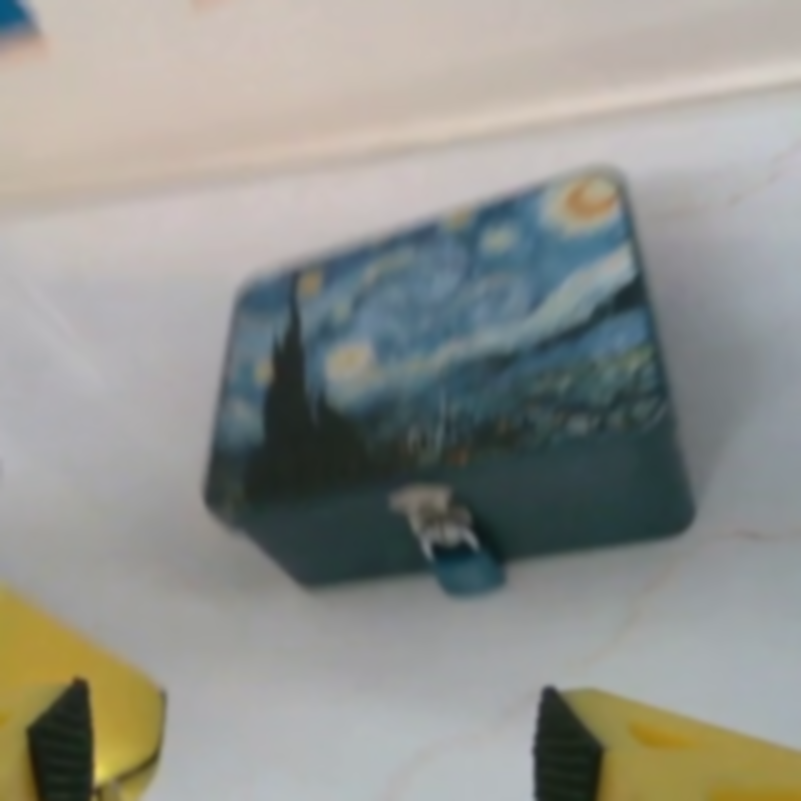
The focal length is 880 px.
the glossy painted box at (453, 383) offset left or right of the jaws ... right by 5.1 cm
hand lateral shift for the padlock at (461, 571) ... right by 5.8 cm
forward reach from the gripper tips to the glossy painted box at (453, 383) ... 21.9 cm
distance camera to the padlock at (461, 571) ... 33.3 cm
